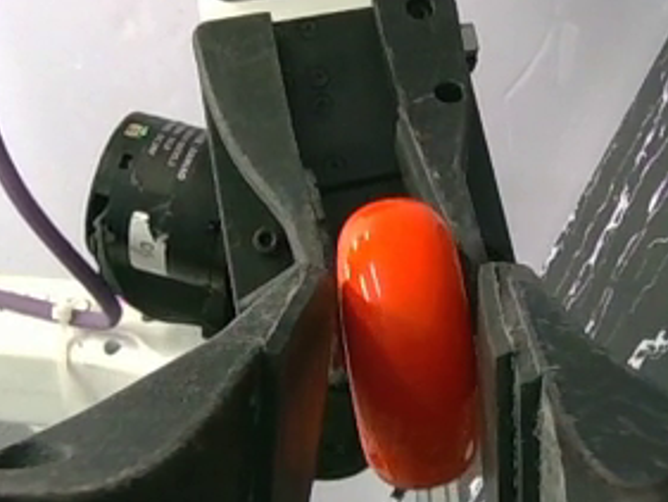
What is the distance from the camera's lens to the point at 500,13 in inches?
29.32

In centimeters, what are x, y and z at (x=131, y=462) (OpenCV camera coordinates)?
(-1.4, 1.5, 7.2)

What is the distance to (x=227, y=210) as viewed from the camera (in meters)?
0.247

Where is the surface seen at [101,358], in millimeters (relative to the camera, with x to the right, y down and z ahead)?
(-91, 42, 391)

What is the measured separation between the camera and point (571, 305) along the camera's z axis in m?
0.671

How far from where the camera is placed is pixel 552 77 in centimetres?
75.7

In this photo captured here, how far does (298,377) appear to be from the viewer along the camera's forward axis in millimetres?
114

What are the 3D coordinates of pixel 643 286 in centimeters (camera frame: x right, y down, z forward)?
(19.1, 2.2, 56.3)

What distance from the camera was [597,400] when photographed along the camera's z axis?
8.7cm

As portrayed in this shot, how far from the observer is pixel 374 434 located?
0.499 ft

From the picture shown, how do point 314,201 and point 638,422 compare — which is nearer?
point 638,422

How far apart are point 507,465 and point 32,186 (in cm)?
76.5

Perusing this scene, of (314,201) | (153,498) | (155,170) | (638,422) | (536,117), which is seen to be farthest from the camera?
(536,117)

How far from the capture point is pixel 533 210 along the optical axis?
79.3 cm

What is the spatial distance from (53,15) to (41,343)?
446mm

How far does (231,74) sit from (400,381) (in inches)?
4.91

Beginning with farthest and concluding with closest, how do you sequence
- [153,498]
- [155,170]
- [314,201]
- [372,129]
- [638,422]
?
[155,170]
[372,129]
[314,201]
[638,422]
[153,498]

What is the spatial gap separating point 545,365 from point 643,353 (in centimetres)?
45.9

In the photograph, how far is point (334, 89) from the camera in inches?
10.18

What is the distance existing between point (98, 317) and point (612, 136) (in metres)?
0.514

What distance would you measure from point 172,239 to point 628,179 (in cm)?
43.2

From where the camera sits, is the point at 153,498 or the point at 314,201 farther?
the point at 314,201

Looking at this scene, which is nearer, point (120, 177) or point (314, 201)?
point (314, 201)
